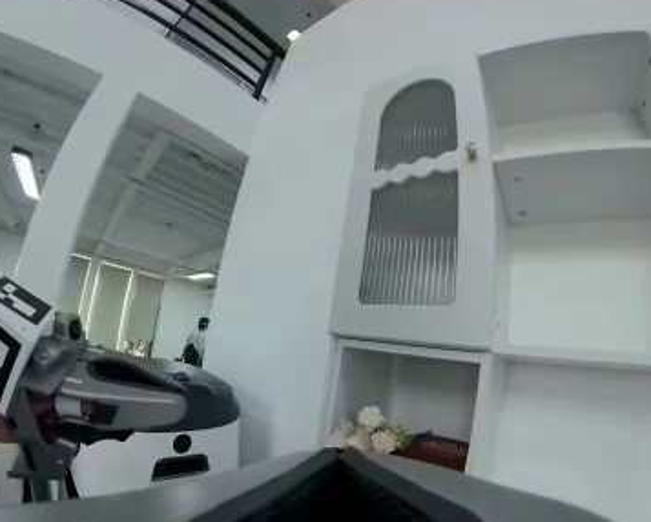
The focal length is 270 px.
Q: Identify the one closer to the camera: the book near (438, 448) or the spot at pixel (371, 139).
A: The book near (438, 448)
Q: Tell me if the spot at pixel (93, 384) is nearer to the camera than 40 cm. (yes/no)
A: Yes
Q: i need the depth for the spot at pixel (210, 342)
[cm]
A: About 138.4 cm
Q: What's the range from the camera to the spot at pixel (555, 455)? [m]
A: About 0.345 m
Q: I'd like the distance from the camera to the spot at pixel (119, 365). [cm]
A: About 20.6 cm
